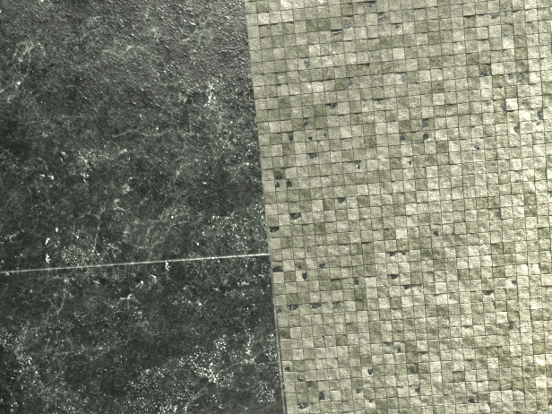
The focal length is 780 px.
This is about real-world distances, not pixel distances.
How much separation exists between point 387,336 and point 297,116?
420 mm

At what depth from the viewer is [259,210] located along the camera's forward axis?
140 cm

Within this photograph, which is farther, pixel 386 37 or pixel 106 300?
pixel 106 300

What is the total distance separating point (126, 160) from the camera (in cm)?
143

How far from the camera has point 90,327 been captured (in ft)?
4.80

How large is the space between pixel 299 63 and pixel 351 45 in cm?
9

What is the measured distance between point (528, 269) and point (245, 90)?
582 mm

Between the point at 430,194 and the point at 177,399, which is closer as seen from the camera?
the point at 430,194

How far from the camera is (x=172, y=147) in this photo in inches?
55.7

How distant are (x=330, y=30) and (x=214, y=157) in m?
0.30

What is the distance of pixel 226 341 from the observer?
1.43 meters

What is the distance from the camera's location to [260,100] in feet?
4.54

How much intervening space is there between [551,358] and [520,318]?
92 mm

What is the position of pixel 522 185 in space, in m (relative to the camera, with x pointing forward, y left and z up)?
(1.33, -0.43, 0.04)

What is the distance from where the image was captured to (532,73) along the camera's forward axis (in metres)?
1.31

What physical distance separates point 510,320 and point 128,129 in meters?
0.75

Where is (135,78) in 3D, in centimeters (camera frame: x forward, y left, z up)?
(141, 24, 22)

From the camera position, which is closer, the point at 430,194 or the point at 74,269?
the point at 430,194

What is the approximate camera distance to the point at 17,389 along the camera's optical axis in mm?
1495

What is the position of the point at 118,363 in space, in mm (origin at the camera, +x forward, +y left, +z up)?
(1462, 290, -290)

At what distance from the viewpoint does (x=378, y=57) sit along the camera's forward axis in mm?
1346
